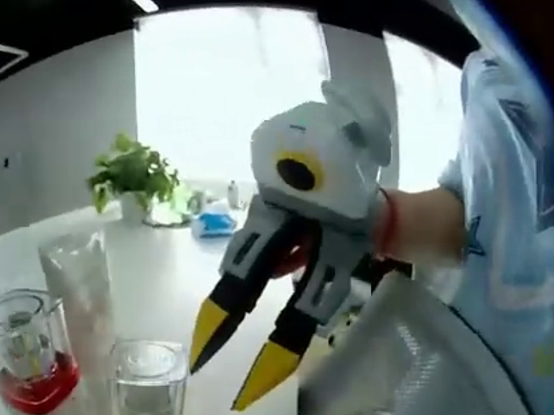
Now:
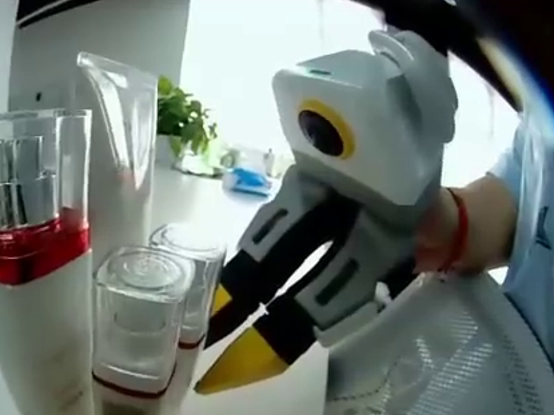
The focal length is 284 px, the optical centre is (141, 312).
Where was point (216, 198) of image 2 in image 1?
[188, 248]
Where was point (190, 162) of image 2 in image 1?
[159, 211]
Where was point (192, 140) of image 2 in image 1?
[158, 191]
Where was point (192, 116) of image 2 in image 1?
[153, 168]
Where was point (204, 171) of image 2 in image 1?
[173, 220]
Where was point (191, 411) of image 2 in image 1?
out of view
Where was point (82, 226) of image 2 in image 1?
[73, 366]
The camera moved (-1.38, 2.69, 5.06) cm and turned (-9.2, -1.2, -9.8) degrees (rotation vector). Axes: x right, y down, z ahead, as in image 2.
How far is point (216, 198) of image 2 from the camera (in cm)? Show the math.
Same point in image 1: (188, 248)
Lens distortion: too large to triangulate
Depth by eye ≈ 65.5 cm
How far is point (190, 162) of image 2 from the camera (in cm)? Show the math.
Same point in image 1: (159, 211)
Lens distortion: too large to triangulate
Depth by eye ≈ 101.5 cm
